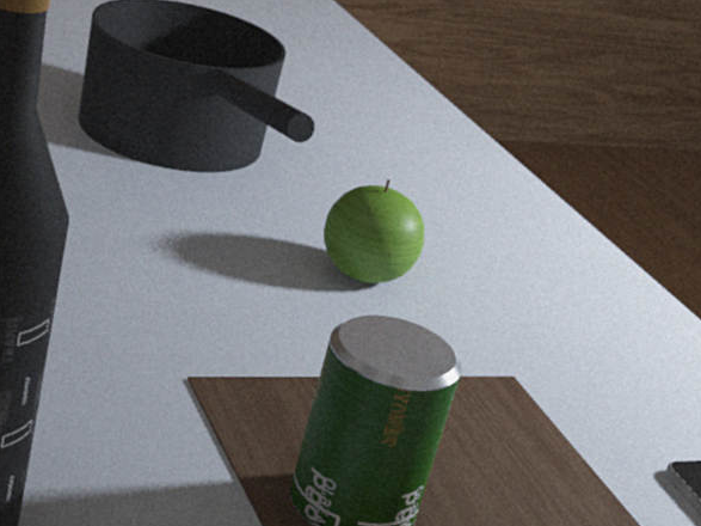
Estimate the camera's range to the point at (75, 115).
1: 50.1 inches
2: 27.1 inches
1: 50.1 inches
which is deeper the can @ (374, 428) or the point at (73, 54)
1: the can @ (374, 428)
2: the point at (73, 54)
2: the point at (73, 54)
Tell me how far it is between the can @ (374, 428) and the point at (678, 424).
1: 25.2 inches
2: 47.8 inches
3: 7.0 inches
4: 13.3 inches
4: 13.3 inches
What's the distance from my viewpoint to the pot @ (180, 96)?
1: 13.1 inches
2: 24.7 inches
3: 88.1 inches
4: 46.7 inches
4: 46.7 inches
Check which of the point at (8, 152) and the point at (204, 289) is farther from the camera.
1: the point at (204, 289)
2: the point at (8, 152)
1: the point at (204, 289)
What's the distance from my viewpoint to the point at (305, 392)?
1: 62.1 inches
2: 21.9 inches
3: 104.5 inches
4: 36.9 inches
4: 36.9 inches
